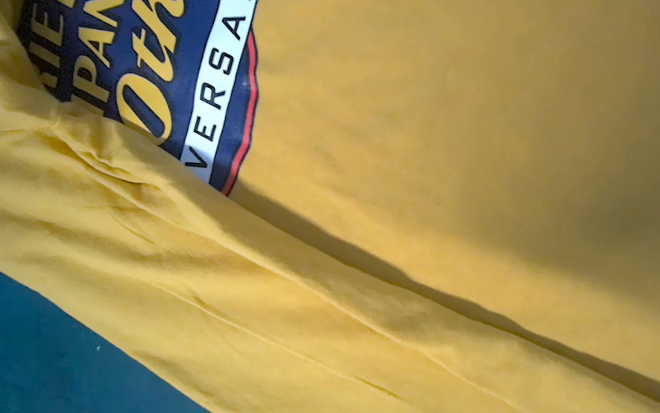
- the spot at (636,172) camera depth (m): 0.124
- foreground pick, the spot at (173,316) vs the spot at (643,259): spot at (643,259)
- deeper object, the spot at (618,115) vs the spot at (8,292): spot at (8,292)
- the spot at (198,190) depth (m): 0.190
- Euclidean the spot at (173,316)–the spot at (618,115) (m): 0.208
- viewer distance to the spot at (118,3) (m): 0.204
